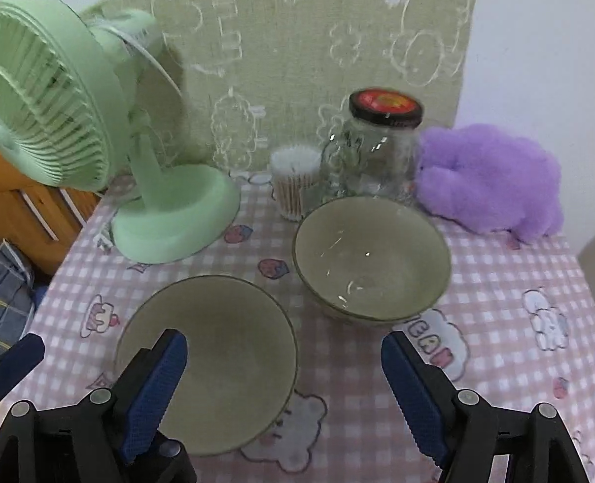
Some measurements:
Distance of the point at (469, 207) from the lens?
A) 30.7 centimeters
B) 20.7 centimeters
Answer:
A) 30.7 centimeters
Which is farther from the spot the photo was taken from, the point at (474, 373) or the point at (262, 10)?
A) the point at (474, 373)
B) the point at (262, 10)
Answer:
B) the point at (262, 10)
In the actual world, the point at (522, 193) is how far from the point at (238, 463)?
A) 39.5 centimeters
B) 12.6 centimeters
C) 22.3 centimeters
D) 7.1 centimeters
Answer:
A) 39.5 centimeters
Distance of the point at (238, 463) from the lens?
A) 18.3 centimeters
B) 9.7 centimeters
C) 34.5 centimeters
D) 5.1 centimeters
Answer:
A) 18.3 centimeters
How far from the point at (474, 373) is the point at (173, 24)?
A) 48.7 centimeters
B) 101.9 centimeters
Answer:
A) 48.7 centimeters
How much distance separates the camera from the point at (522, 193)?
A) 51.8 centimeters
B) 8.3 centimeters
C) 28.1 centimeters
D) 15.2 centimeters
Answer:
C) 28.1 centimeters
Judging from the image, how far is the point at (262, 10) from the point at (109, 338)?
A) 18.6 centimeters
B) 38.7 centimeters
Answer:
B) 38.7 centimeters
camera to the point at (173, 24) distance pls
A) 12.7 centimeters
B) 27.3 centimeters
C) 18.6 centimeters
D) 39.9 centimeters
Answer:
B) 27.3 centimeters
